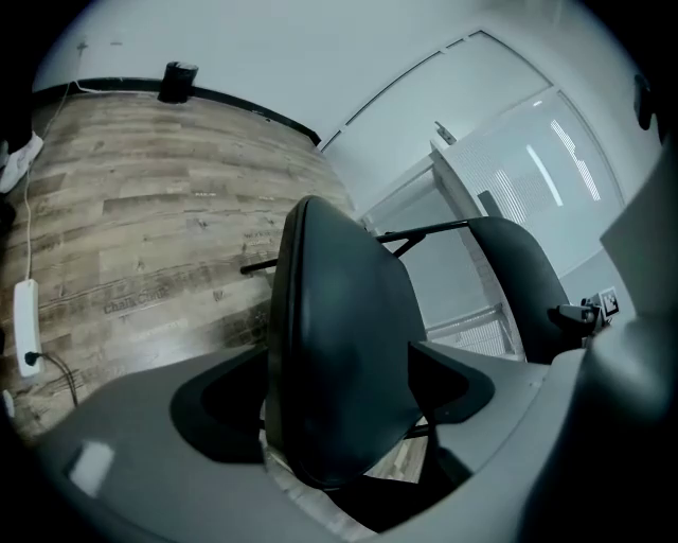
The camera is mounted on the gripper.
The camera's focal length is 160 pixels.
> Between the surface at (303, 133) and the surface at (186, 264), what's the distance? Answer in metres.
1.847 m.
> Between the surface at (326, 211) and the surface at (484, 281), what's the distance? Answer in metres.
1.075 m.
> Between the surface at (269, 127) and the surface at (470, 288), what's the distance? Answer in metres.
2.168 m.
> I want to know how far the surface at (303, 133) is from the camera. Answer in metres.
1.461 m.
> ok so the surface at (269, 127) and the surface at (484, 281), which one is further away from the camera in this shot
The surface at (269, 127).
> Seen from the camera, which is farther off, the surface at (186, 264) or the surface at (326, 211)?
The surface at (186, 264).
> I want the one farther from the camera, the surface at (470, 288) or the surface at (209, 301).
The surface at (470, 288).
